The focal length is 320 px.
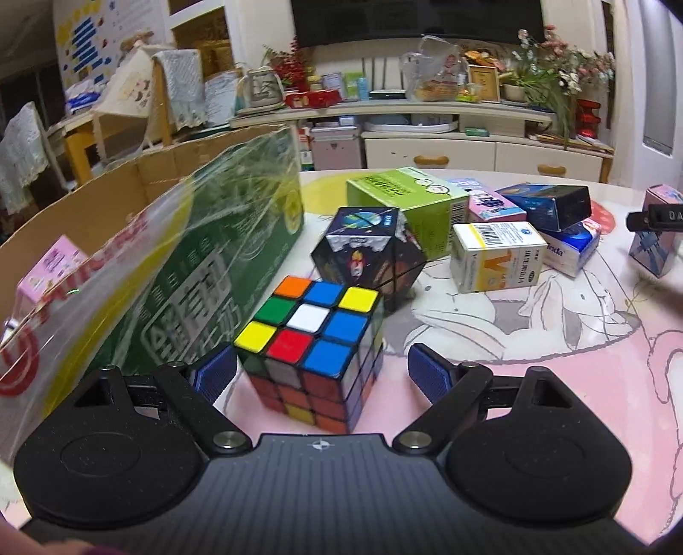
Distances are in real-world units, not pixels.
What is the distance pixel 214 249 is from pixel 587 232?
0.26 m

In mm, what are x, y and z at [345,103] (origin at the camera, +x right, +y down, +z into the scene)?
(82, -662, 1147)

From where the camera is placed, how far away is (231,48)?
1.31 metres

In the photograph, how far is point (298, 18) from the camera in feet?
3.60

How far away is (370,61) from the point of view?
47.03 inches

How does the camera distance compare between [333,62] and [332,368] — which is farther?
[333,62]

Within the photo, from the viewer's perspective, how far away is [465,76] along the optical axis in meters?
1.00

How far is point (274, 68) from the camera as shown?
4.118 feet

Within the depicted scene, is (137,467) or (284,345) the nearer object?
(137,467)

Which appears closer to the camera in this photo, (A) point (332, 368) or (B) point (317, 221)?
(A) point (332, 368)

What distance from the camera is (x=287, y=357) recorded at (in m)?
0.11

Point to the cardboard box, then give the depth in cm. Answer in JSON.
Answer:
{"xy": [141, 239], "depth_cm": 11.0}

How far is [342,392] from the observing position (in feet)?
0.34

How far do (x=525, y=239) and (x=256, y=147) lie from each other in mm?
182

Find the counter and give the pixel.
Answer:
(597,391)

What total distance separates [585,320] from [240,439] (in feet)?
0.68

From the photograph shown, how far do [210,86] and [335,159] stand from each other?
840 mm

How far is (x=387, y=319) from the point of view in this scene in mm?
188

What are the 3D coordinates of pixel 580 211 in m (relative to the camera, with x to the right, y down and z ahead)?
(0.183, -0.042, 0.171)
